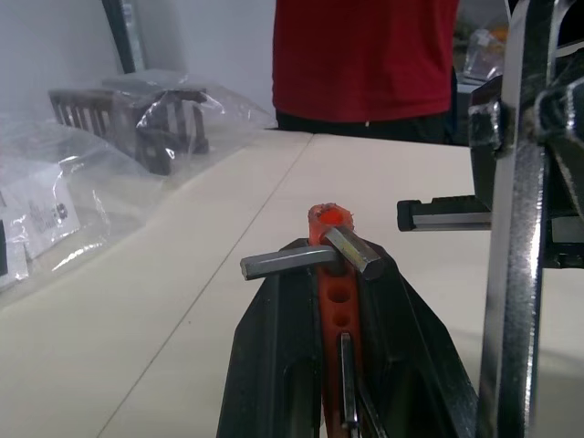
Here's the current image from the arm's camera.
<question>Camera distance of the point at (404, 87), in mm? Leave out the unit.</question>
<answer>649</answer>
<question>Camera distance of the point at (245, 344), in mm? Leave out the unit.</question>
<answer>63</answer>
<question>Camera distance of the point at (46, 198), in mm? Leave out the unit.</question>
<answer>326</answer>
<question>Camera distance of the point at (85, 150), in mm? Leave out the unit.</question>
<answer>364</answer>
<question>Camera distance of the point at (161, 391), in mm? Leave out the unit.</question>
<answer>219</answer>
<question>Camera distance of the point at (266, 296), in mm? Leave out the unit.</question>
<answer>71</answer>
